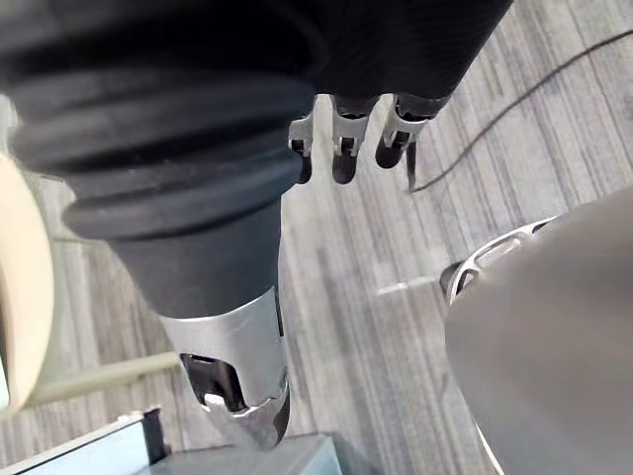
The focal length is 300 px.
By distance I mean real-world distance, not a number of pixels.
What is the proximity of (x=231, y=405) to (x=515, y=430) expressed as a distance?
0.180 meters

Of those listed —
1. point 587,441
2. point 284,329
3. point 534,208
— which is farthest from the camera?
point 284,329

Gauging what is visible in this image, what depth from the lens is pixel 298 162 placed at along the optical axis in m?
0.067

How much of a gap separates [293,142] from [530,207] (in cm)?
55.2

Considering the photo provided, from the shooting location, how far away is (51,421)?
44.28 inches

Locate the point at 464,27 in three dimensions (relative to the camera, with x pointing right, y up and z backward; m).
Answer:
(0.036, 0.051, -0.070)

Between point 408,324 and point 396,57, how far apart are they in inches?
22.88

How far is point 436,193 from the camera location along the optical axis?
58.9 cm

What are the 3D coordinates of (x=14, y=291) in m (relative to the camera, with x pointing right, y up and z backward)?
(-0.400, -0.060, -0.406)

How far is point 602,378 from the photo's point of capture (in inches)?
5.18

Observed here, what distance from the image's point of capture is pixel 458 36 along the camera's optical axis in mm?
73

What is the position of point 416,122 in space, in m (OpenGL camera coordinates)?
(0.051, 0.059, -0.142)

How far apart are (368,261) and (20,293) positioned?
56.7cm

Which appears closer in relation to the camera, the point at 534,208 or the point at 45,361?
the point at 45,361

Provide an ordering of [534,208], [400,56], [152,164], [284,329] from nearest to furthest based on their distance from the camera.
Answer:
[152,164], [400,56], [534,208], [284,329]

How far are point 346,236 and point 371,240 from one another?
2.20 inches

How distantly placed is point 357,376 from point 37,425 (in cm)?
137.4

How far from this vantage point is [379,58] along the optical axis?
0.073 metres

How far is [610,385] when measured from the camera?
0.127 m

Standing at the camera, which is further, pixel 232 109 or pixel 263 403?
pixel 263 403

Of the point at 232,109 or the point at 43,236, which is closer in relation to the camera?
the point at 232,109

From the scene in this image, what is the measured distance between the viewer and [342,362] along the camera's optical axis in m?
0.642

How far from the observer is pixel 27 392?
14.45 inches
